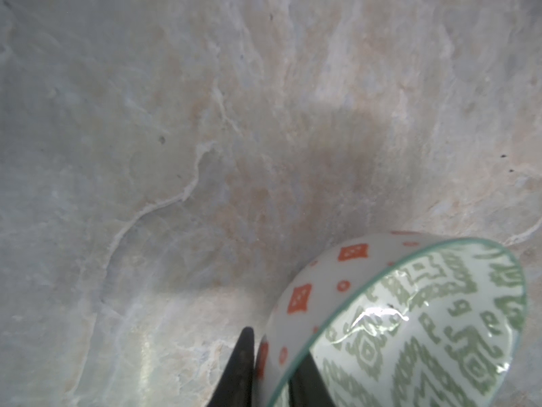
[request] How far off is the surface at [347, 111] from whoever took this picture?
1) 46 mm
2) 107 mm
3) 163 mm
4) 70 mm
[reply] 2)
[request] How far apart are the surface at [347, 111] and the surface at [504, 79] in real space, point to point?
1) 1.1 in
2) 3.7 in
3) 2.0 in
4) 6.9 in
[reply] 2)
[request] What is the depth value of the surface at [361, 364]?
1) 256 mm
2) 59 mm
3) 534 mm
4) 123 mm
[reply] 4)
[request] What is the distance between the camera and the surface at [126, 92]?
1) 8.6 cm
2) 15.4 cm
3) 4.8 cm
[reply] 1)
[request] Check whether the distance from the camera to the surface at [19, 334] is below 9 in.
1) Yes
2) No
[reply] 1)
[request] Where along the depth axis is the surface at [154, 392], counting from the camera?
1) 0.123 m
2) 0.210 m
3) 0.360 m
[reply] 1)
